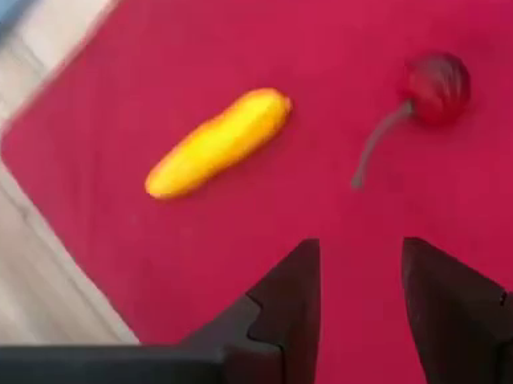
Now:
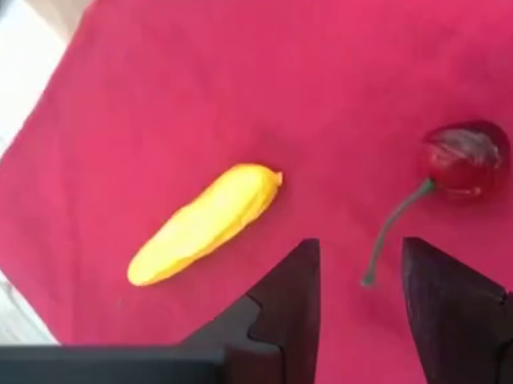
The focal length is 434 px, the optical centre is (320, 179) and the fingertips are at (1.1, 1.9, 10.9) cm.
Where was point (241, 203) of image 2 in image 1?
[254, 123]
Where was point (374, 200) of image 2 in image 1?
[365, 120]
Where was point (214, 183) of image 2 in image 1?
[232, 105]
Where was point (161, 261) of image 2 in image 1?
[179, 176]
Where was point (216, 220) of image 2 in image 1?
[232, 138]
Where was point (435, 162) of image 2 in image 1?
[413, 85]
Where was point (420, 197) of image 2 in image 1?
[402, 117]
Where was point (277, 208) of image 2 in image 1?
[283, 130]
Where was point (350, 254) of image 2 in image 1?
[343, 165]
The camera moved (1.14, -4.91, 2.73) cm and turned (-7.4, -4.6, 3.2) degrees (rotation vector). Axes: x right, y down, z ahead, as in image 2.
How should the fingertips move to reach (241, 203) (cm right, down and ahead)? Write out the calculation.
Match in image 1: (254, 123)
Lens distortion: small
Without the rotation = (254, 123) rotated by (7.4, 4.6, -3.2) degrees = (283, 68)
Disparity in y = 68 - 203 = -135 px
Pixels from centre = 68 - 179 = -111 px
Depth = (focal length * move down - pixels from centre * move ahead) / disparity = (434 * (-4.91) - (-111) * 2.73) / (-135) = (-2130.94 - (-303.03)) / (-135) = -1827.91 / (-135) = 13.5 cm
Right of the camera = (x - centre x) * depth / focal length = (241 - 320) * 13.5 / 434 = -2.5 cm
Down from the camera = (y - centre y) * depth / focal length = (203 - 179) * 13.5 / 434 = 0.7 cm
Offset = (right, down, depth) - fingertips = (-2.5, 0.7, 13.5) - (1.1, 1.9, 10.9) = (-3.6, -1.2, 2.6) cm
Between the fingers? no
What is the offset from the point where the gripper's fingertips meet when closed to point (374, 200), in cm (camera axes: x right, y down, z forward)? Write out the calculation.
Match in image 1: (365, 120)
Lens distortion: small
Without the rotation = (365, 120) rotated by (7.4, 4.6, -3.2) degrees = (397, 57)
Disparity in y = 57 - 200 = -143 px
Pixels from centre = 57 - 179 = -122 px
Depth = (focal length * move down - pixels from centre * move ahead) / disparity = (434 * (-4.91) - (-122) * 2.73) / (-143) = (-2130.94 - (-333.06)) / (-143) = -1797.88 / (-143) = 12.6 cm
Right of the camera = (x - centre x) * depth / focal length = (374 - 320) * 12.6 / 434 = 1.6 cm
Down from the camera = (y - centre y) * depth / focal length = (200 - 179) * 12.6 / 434 = 0.6 cm
Offset = (right, down, depth) - fingertips = (1.6, 0.6, 12.6) - (1.1, 1.9, 10.9) = (0.5, -1.3, 1.7) cm
Between the fingers? no
